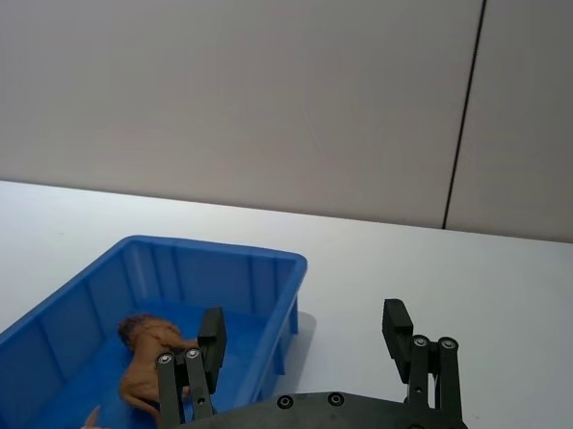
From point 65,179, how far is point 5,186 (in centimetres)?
10.0

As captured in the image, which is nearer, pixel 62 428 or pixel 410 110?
pixel 62 428

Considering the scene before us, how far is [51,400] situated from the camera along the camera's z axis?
276mm

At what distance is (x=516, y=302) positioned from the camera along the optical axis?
370mm

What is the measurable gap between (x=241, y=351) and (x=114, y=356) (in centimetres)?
10.5

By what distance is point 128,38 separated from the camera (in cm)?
51.1

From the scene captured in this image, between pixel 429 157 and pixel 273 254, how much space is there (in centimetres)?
26.6

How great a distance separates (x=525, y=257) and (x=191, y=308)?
38.1cm

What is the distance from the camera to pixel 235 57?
0.486 metres

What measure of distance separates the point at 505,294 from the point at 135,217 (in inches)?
18.75

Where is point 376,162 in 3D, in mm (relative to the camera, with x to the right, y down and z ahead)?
(118, -69, 498)

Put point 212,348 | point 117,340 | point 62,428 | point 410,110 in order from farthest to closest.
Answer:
point 410,110 > point 117,340 > point 62,428 > point 212,348

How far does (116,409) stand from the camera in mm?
272

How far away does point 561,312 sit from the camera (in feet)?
1.168

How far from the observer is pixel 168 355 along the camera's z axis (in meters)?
0.140

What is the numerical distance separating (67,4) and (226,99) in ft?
0.807

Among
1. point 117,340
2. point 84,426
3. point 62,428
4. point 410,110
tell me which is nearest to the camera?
point 84,426

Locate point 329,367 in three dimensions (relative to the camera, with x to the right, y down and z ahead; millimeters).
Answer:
(35, 125, 307)

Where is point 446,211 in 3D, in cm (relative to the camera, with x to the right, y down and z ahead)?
(21.4, -0.4, 50.2)

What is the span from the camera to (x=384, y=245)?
0.468 m

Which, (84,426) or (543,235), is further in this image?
(543,235)

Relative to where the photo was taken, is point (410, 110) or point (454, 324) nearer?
point (454, 324)

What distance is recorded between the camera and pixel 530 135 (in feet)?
1.417
